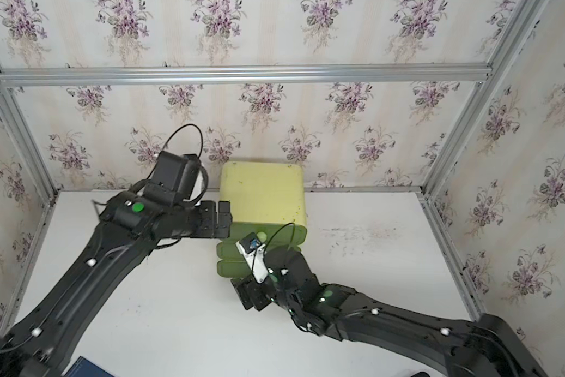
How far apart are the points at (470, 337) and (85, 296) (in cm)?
45.9
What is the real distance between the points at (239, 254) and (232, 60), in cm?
49.6
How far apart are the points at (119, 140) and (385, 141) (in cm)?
76.4
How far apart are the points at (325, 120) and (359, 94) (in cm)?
10.9
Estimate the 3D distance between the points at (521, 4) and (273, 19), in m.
0.532
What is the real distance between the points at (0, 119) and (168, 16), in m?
0.503
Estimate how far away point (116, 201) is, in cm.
53.4
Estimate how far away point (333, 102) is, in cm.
106.1
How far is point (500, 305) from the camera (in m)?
0.984
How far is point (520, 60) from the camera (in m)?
0.916
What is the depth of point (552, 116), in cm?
84.0
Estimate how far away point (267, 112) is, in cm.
108.1
